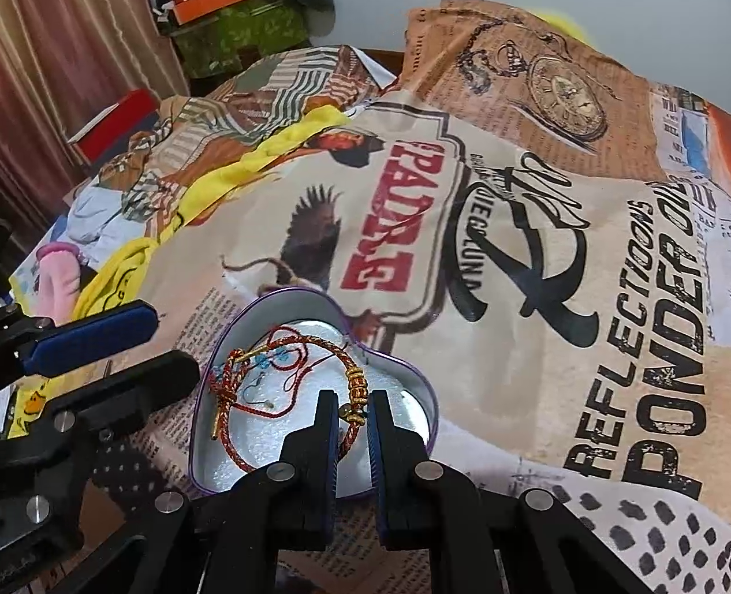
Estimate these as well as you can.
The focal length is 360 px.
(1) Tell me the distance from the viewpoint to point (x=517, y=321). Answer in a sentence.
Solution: From the viewpoint of this photo, point (x=517, y=321) is 16.9 cm away.
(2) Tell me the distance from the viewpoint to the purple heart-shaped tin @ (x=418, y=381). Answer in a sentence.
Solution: From the viewpoint of this photo, the purple heart-shaped tin @ (x=418, y=381) is 13.7 cm away.
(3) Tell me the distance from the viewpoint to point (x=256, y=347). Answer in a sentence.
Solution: From the viewpoint of this photo, point (x=256, y=347) is 15.8 cm away.
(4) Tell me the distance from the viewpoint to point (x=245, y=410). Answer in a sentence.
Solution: From the viewpoint of this photo, point (x=245, y=410) is 13.8 cm away.
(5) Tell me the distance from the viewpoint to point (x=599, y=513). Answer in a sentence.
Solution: From the viewpoint of this photo, point (x=599, y=513) is 9.5 cm away.
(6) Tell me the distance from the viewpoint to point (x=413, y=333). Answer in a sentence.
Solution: From the viewpoint of this photo, point (x=413, y=333) is 17.9 cm away.
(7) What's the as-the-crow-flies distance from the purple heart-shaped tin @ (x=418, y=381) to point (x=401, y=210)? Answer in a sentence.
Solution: The actual distance between the purple heart-shaped tin @ (x=418, y=381) and point (x=401, y=210) is close to 11.8 cm.
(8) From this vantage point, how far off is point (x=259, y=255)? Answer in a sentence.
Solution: Relative to the camera, point (x=259, y=255) sits at a depth of 19.8 cm.
